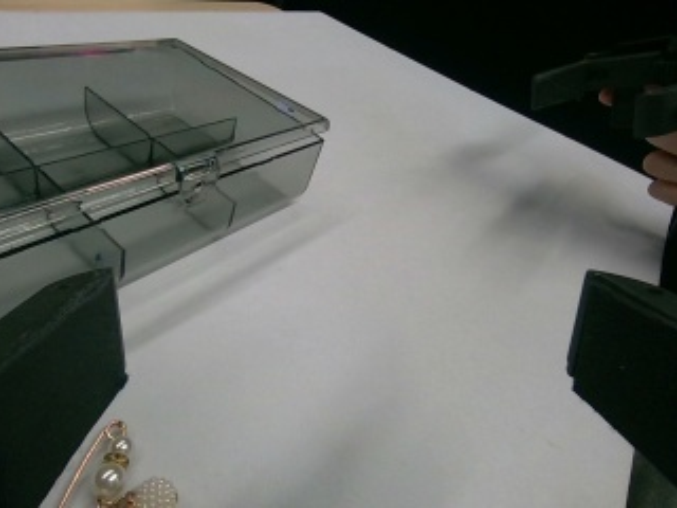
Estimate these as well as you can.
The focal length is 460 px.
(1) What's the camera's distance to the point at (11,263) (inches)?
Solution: It's about 5.0 in away.
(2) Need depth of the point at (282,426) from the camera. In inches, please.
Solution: Depth: 6.6 in.
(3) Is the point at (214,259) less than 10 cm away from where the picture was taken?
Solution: no
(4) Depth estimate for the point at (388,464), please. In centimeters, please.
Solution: The camera is 17.1 cm from the point at (388,464).
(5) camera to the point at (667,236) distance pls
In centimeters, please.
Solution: Close to 42.9 cm.
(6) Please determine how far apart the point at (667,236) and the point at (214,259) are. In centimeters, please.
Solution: Somewhere around 41.1 cm.
